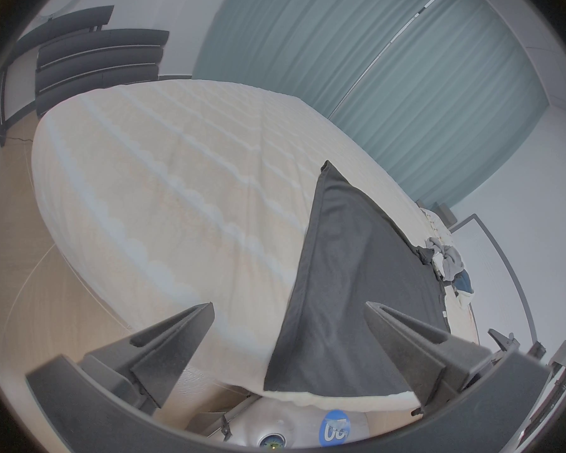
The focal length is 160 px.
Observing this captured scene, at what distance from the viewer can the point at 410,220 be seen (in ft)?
2.221

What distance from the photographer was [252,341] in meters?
0.117

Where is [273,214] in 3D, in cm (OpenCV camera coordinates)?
(-1.2, -1.5, 20.8)

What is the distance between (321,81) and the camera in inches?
44.54

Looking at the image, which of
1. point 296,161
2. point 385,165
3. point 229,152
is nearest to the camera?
point 229,152

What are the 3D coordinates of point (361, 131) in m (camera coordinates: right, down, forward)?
(0.734, -0.890, 1.300)

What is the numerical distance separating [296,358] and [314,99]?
1737 mm

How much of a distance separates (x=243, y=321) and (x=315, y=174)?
312 millimetres

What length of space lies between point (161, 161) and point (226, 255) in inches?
5.48

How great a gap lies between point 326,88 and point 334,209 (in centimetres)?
152.0

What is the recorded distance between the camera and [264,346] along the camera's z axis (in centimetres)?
11.9

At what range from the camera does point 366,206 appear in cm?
38.2

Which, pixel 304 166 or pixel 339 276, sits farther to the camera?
pixel 304 166

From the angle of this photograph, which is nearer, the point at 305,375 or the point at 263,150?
the point at 305,375

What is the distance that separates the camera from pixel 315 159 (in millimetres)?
398

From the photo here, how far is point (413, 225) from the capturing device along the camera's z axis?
672 millimetres

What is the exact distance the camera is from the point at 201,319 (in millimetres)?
79

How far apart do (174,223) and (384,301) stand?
0.977ft

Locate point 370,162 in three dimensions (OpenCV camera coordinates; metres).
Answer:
(0.568, -0.420, 0.945)

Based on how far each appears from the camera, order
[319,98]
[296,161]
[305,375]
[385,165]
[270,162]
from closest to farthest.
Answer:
[305,375] < [270,162] < [296,161] < [319,98] < [385,165]

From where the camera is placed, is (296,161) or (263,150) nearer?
(263,150)

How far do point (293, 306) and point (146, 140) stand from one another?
0.881 feet

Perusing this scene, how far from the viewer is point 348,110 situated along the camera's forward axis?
1.223m
